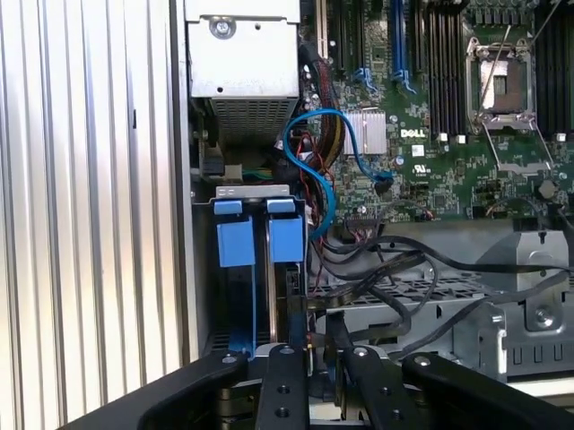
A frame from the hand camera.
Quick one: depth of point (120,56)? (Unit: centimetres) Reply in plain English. Along the camera's viewing axis, point (120,56) is 34.6 centimetres out.
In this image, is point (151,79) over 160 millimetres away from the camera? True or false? true
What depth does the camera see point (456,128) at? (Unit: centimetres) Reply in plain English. From the viewpoint of this photo, point (456,128) is 36.7 centimetres away.
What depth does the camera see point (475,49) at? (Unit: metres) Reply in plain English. Point (475,49) lies at roughly 0.371 metres from the camera.
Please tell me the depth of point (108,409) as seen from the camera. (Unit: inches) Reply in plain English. The estimated depth of point (108,409) from the camera is 3.2 inches.
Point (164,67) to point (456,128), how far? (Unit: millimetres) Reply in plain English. Point (164,67) and point (456,128) are 304 millimetres apart.
